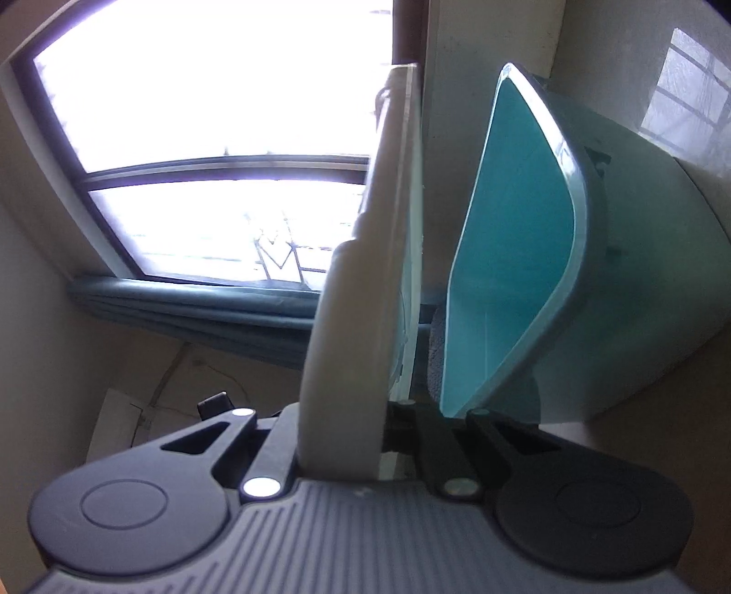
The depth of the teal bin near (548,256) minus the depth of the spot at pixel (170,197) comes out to -83 centimetres.
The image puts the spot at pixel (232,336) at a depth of 121 centimetres.
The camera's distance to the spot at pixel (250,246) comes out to 140 centimetres.
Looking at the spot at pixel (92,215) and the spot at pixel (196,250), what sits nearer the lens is the spot at pixel (92,215).
